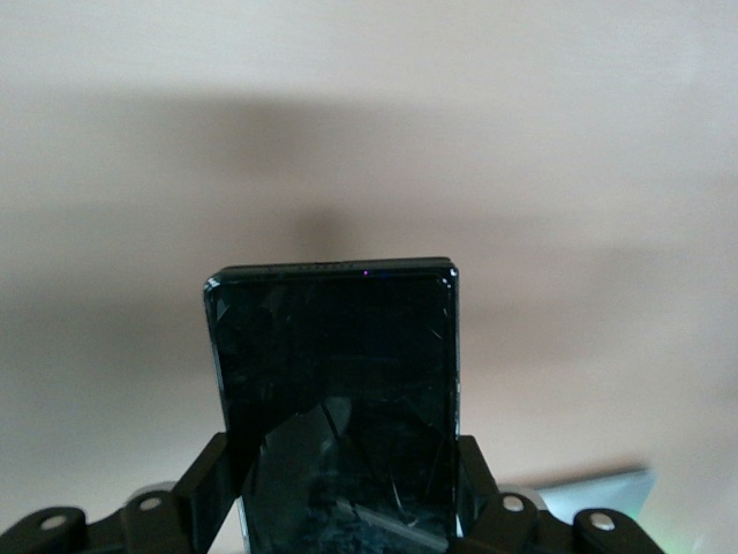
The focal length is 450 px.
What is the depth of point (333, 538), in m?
0.144
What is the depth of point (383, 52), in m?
0.211
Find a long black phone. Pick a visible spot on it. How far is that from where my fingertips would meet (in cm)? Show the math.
Where the fingertips would meet: pixel (344, 451), depth ~ 16.4 cm
Long black phone: pixel (337, 354), depth ~ 13.1 cm
Forward = object depth - fingertip depth = 13.1 - 16.4 = -3.3 cm
Right of the fingertips ~ 0.0 cm
Down from the fingertips ~ -4.1 cm
Total distance = sqrt(forward**2 + right**2 + down**2) = sqrt((-3.3)**2 + 0.0**2 + (-4.1)**2) = 5.3 cm
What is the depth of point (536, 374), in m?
0.338
